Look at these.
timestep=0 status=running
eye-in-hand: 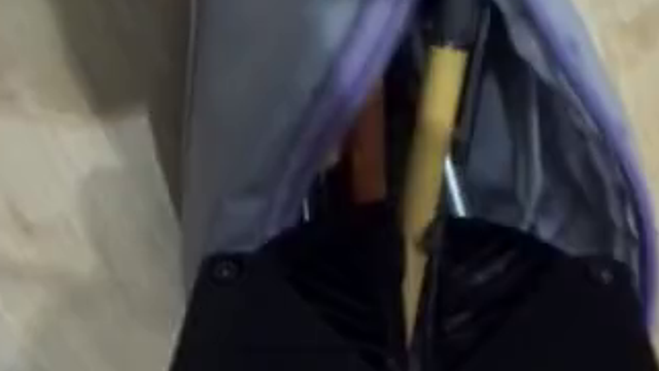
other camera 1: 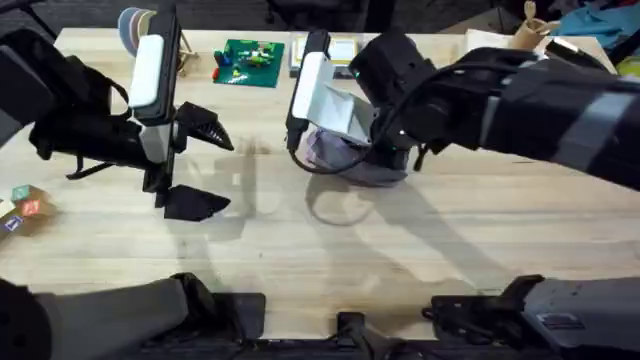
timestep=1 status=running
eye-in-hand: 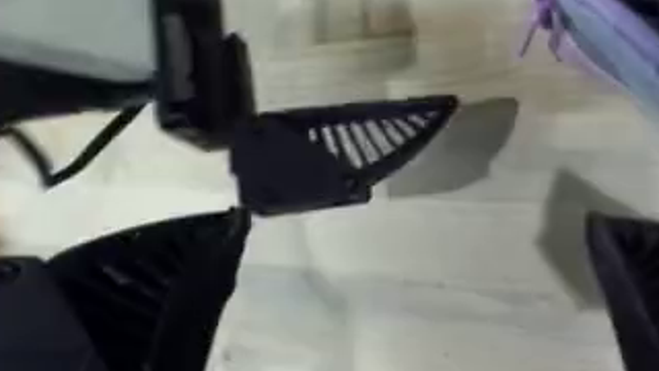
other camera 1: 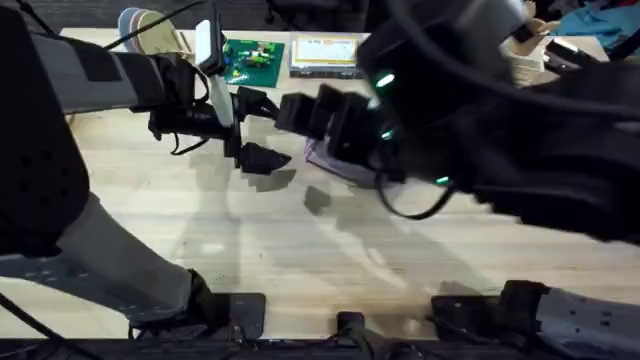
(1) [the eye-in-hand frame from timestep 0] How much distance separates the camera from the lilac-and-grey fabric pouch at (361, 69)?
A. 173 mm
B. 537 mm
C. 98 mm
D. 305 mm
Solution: A.
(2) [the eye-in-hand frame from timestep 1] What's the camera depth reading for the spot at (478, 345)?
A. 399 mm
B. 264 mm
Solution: A.
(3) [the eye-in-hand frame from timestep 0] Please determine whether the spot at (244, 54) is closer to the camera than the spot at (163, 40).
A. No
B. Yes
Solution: B.
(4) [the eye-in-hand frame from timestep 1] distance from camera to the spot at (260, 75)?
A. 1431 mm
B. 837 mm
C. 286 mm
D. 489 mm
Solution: D.
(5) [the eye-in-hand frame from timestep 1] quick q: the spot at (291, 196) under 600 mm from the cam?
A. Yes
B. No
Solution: A.
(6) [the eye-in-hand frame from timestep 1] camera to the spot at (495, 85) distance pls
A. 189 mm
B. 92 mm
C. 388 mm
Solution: C.
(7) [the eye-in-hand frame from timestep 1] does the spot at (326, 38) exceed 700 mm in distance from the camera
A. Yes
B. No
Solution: B.
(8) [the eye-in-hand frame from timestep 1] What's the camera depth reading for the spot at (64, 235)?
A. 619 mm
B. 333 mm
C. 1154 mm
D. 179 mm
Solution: A.
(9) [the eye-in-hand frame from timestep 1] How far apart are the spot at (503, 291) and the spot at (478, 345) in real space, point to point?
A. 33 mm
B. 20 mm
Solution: A.
